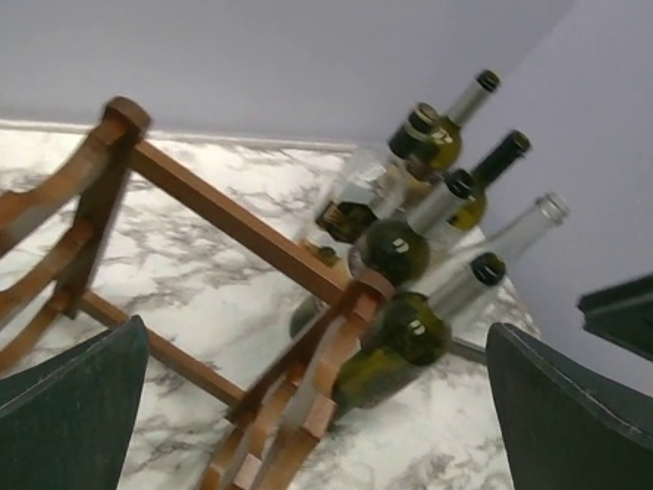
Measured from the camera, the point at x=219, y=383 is 55.4 cm away.
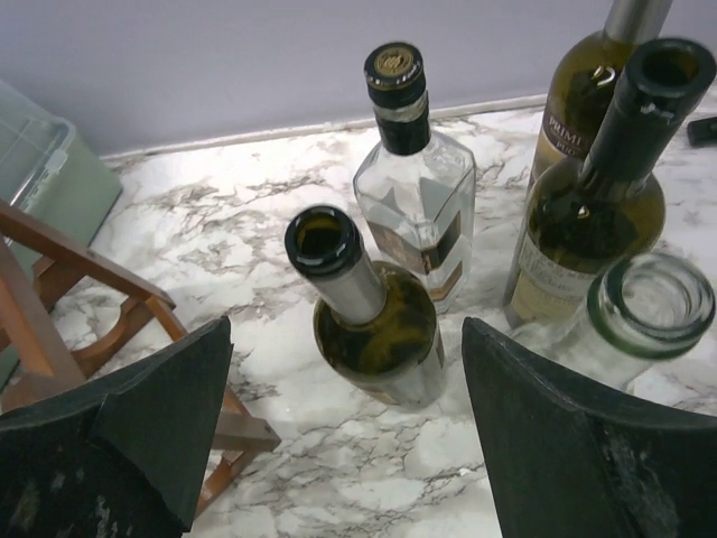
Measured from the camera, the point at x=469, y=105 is 53.3 cm away.
